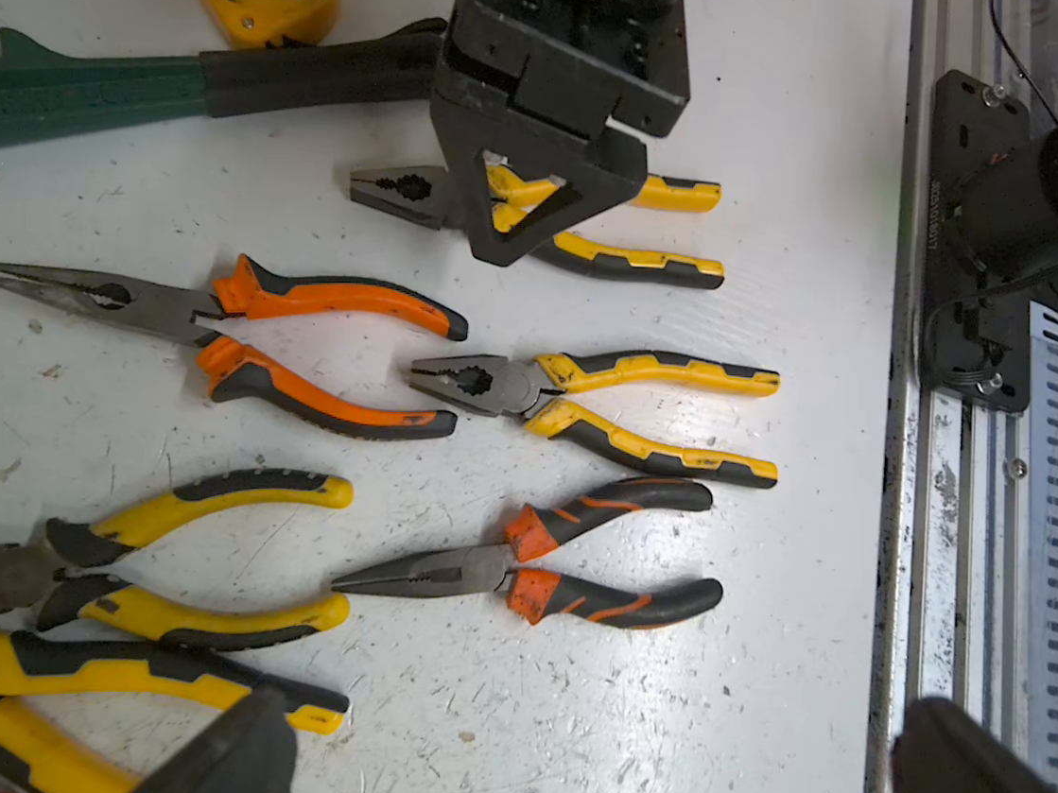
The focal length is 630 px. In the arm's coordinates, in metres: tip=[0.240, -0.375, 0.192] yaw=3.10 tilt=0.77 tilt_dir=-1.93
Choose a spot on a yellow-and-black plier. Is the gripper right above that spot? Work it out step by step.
Yellow-and-black plier: at (47, 575)
Spot straight below the gripper: (469, 612)
Offset right in the image ≈ -0.141 m
Offset up in the image ≈ 0.016 m
Image right, in the arm's axes = (cos(yaw), sin(yaw)) = (cos(3.10), sin(3.10)) = (-0.999, 0.042)
Image up, in the arm's axes = (-sin(yaw), cos(yaw)) = (-0.042, -0.999)
Move = offset right × image right + offset up × image up = -0.141 × (-0.999, 0.042) + 0.016 × (-0.042, -0.999) = (0.140, -0.022) m
New position = tip + move = (0.240, -0.375) + (0.140, -0.022) = (0.380, -0.397) m
Length of the move = √(0.140² + (-0.022)²) = 0.142 m
Lined up (within 0.02 m)? 0.142 ≥ 0.02, so no
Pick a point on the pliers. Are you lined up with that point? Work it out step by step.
Pliers: at (148, 307)
Spot straight below the gripper: (469, 612)
Offset right in the image ≈ -0.122 m
Offset up in the image ≈ 0.103 m
Image right, in the arm's axes = (cos(yaw), sin(yaw)) = (cos(3.10), sin(3.10)) = (-0.999, 0.042)
Image up, in the arm's axes = (-sin(yaw), cos(yaw)) = (-0.042, -0.999)
Move = offset right × image right + offset up × image up = -0.122 × (-0.999, 0.042) + 0.103 × (-0.042, -0.999) = (0.118, -0.108) m
New position = tip + move = (0.240, -0.375) + (0.118, -0.108) = (0.358, -0.483) m
Length of the move = √(0.118² + (-0.108)²) = 0.160 m
Lined up (within 0.02 m)? 0.160 ≥ 0.02, so no
